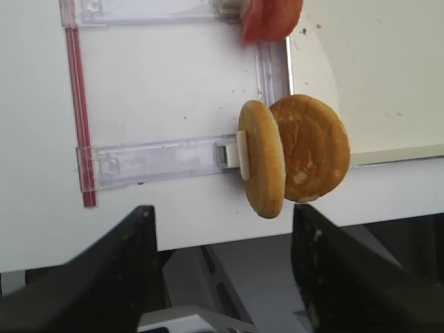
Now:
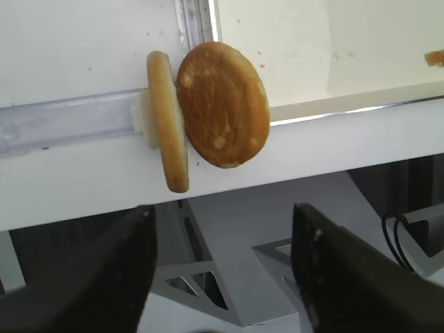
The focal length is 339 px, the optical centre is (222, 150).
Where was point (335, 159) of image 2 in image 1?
[390, 206]
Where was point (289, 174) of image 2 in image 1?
[349, 219]
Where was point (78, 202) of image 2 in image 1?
[161, 235]
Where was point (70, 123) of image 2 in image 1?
[164, 162]
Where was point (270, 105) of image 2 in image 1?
hidden
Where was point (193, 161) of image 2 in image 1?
hidden
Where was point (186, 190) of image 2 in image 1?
[276, 215]
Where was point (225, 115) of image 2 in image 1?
[307, 152]
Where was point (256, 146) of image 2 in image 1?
[338, 178]
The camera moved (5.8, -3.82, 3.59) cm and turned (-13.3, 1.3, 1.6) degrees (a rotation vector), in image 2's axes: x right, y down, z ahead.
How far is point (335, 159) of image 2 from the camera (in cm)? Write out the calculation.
Same point in image 1: (390, 206)
Lens distortion: small
With the camera's turn undone = (390, 206) rotated by (13.3, -1.3, -1.6) degrees = (379, 122)
Shift in x = 379 - 335 = 44 px
Pixels from centre = 379 - 222 = 157 px
Depth = (focal length * move right - pixels from centre * move ahead) / shift = (339 * 5.8 - 157 * 3.59) / 44 = (1966.2 - 563.63) / 44 = 1402.57 / 44 = 31.9 cm
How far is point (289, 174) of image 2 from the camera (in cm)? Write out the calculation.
Same point in image 1: (349, 219)
Lens distortion: small
With the camera's turn undone = (349, 219) rotated by (13.3, -1.3, -1.6) degrees = (339, 136)
Shift in x = 339 - 289 = 50 px
Pixels from centre = 339 - 222 = 117 px
Depth = (focal length * move right - pixels from centre * move ahead) / shift = (339 * 5.8 - 117 * 3.59) / 50 = (1966.2 - 420.03) / 50 = 1546.17 / 50 = 30.9 cm
